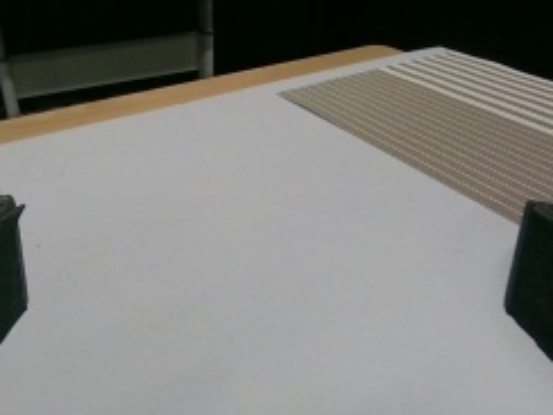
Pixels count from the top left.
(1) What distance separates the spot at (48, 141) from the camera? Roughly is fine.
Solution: 40 centimeters.
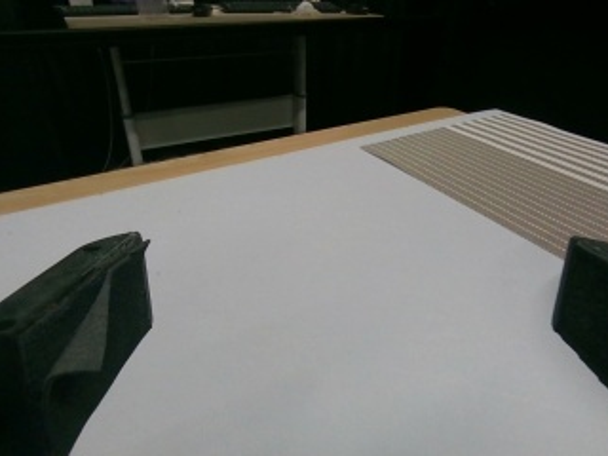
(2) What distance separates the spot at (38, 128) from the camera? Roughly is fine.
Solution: 143 centimeters.
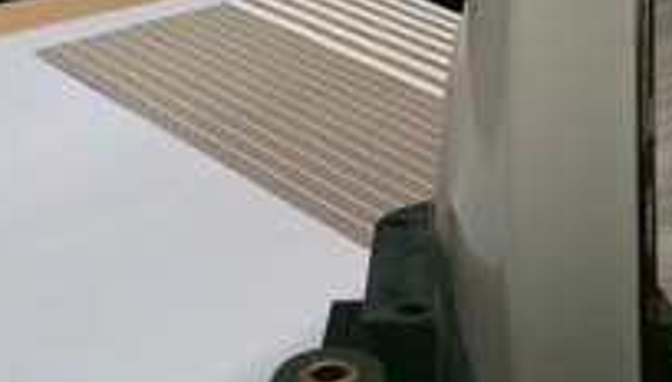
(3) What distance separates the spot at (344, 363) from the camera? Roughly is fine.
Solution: 8 centimeters.
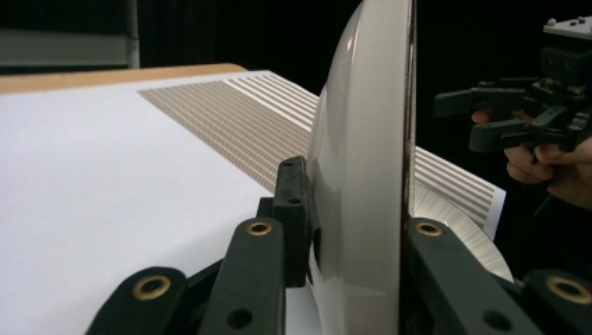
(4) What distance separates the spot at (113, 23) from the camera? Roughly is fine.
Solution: 149 centimeters.
